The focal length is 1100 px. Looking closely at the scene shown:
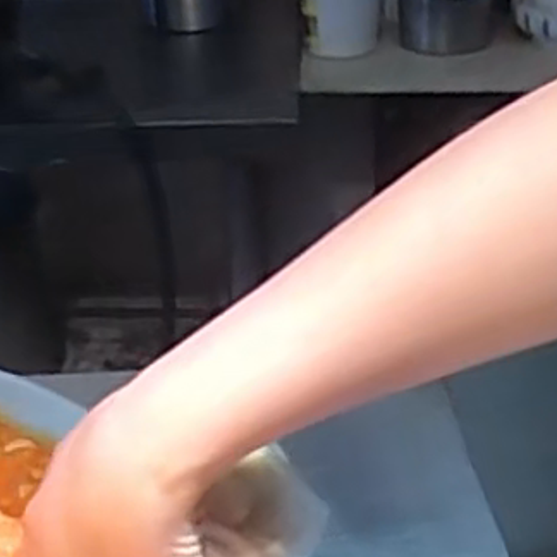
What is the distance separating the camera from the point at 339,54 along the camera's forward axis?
1621 millimetres

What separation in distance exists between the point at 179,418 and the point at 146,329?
1795 millimetres

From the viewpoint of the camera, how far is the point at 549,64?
1593mm

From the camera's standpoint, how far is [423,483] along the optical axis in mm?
714

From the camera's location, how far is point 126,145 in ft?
4.634

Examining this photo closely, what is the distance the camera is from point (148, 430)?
372mm

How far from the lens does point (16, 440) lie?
0.684 m

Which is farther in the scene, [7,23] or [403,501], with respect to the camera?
[7,23]

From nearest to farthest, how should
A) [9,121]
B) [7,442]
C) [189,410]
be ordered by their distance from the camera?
[189,410]
[7,442]
[9,121]

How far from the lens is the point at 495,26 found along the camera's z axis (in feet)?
5.596

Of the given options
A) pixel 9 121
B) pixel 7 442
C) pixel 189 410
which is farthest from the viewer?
pixel 9 121

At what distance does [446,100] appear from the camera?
1568mm

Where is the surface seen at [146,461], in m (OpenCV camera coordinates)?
(-0.045, 0.062, 0.371)

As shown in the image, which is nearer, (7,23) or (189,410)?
(189,410)

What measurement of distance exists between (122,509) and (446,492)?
1.209 ft

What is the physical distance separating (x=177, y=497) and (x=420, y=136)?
128.9 cm

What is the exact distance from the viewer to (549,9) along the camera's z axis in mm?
1599

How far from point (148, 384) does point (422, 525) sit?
34.7cm

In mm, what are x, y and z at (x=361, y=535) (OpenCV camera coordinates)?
(48, 153, 674)

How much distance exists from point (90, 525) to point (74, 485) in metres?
0.015

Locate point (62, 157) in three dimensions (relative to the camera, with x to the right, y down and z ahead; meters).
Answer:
(-0.286, -0.161, 1.430)

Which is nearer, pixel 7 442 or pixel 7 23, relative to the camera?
pixel 7 442

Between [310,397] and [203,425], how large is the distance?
0.119 feet
